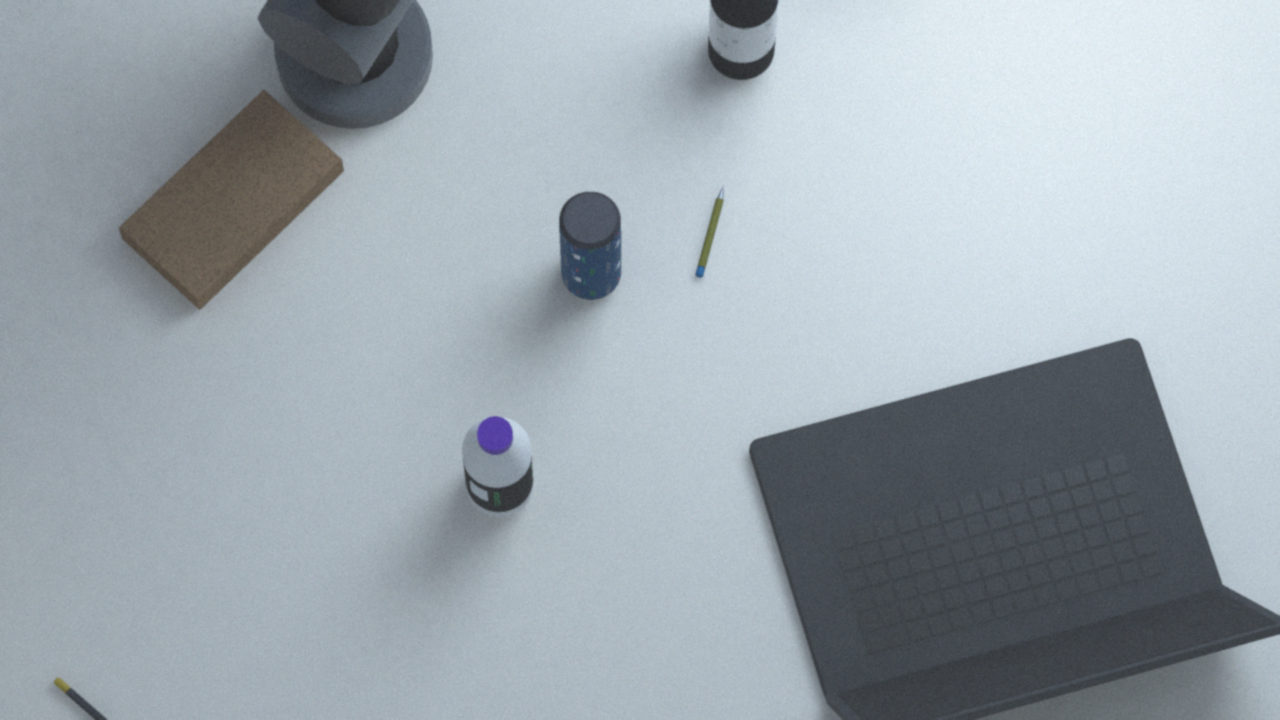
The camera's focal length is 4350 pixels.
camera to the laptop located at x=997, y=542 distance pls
3.73 m from the camera.
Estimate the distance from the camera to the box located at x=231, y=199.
I'd estimate 3.81 m.
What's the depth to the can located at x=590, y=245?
Depth: 3.69 m.
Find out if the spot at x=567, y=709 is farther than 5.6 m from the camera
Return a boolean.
False
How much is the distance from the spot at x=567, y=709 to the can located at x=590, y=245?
0.39 m
